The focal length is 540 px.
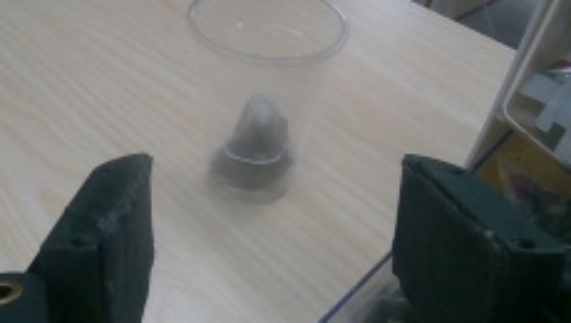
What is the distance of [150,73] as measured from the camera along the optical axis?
35.4cm

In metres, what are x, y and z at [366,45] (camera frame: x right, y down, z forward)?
(0.060, -0.088, 0.419)

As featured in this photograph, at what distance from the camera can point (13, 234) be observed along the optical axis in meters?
0.24

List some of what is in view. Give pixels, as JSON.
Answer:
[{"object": "clear plastic cup", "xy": [266, 88]}]

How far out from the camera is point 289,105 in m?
0.24

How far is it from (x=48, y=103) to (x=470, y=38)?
0.33 metres

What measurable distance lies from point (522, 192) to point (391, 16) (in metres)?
0.29

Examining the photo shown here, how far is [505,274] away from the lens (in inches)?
2.84

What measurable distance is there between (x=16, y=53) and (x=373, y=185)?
0.828ft

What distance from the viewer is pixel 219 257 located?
255mm

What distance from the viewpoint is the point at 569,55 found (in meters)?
0.16

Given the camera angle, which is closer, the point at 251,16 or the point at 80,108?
the point at 251,16

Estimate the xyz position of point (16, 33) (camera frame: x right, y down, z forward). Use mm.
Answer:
(-194, -92, 367)

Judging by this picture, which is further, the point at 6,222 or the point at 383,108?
the point at 383,108

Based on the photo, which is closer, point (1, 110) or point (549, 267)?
point (549, 267)

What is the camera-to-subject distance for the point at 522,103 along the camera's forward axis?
17.6cm

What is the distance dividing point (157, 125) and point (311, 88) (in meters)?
0.12

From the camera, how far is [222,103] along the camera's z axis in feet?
0.79
